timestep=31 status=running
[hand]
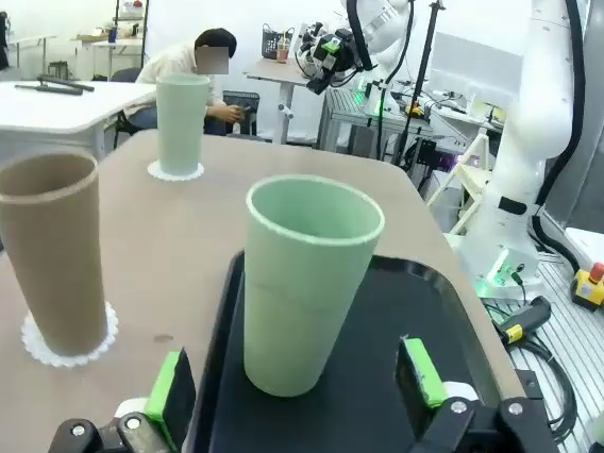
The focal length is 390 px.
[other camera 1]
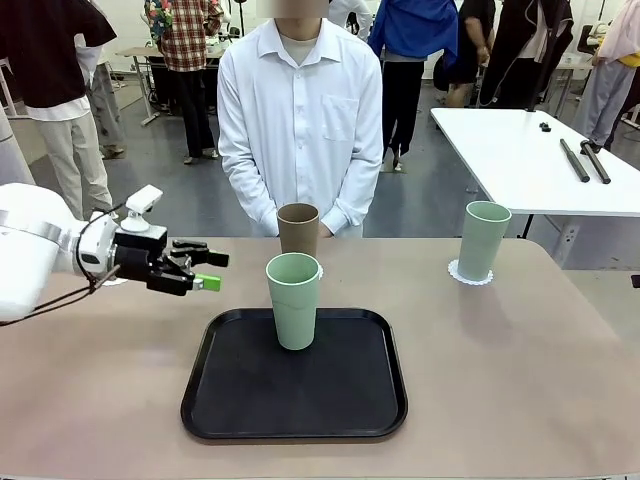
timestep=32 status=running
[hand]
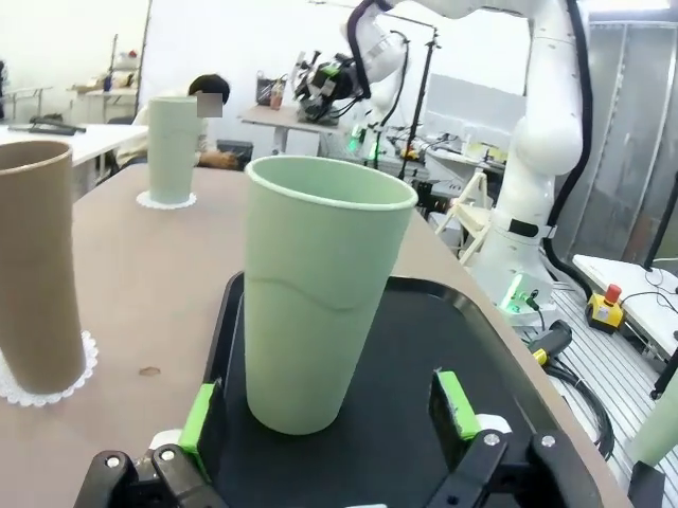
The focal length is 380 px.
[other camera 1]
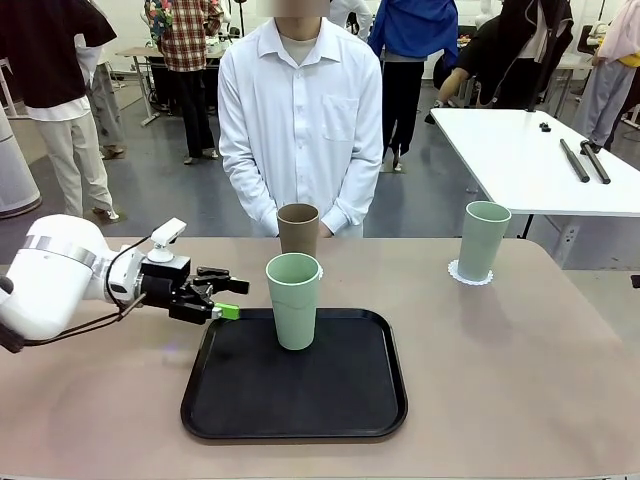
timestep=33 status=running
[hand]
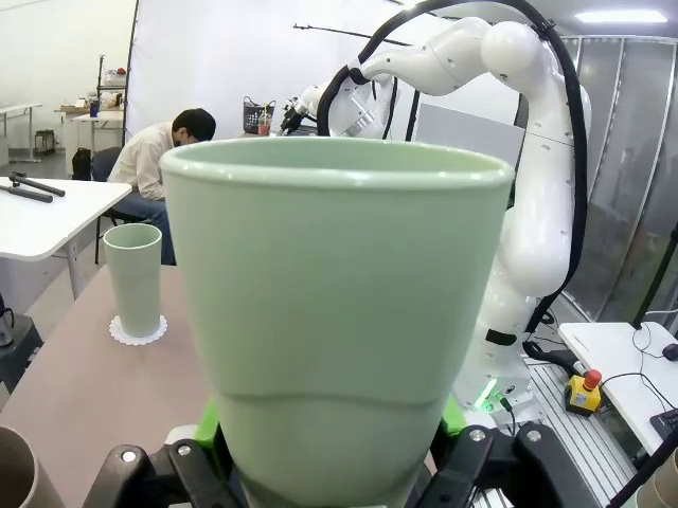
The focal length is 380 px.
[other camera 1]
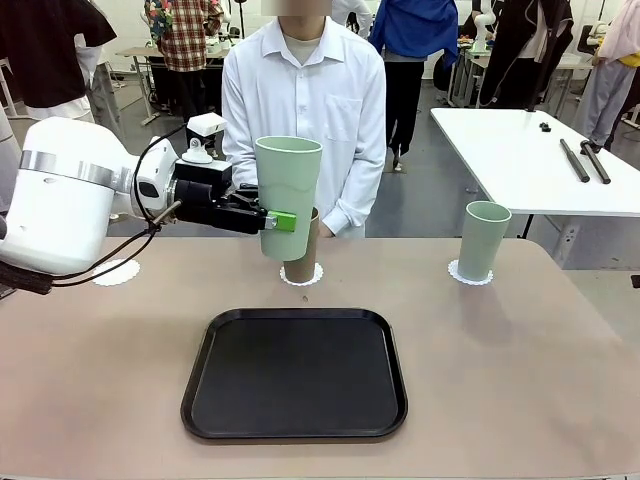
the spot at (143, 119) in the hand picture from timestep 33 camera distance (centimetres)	264.6
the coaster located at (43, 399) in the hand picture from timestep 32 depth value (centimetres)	19.5
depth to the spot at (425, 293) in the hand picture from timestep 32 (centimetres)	42.6
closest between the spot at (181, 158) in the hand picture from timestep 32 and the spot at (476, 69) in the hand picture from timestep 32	spot at (181, 158) in the hand picture from timestep 32
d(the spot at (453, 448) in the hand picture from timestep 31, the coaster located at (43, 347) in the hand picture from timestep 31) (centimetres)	33.6
